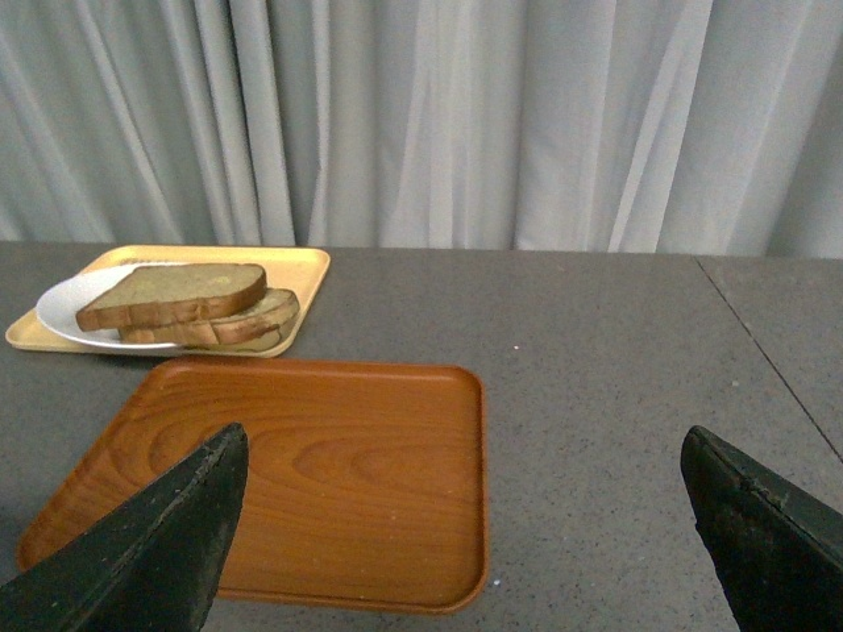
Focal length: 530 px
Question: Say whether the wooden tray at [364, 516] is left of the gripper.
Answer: yep

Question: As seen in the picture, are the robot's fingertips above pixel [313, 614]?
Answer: yep

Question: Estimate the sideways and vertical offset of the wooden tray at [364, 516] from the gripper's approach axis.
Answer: 48mm left, then 228mm down

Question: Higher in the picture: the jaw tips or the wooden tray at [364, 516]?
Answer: the jaw tips

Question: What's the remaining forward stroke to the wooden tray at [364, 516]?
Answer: 170mm

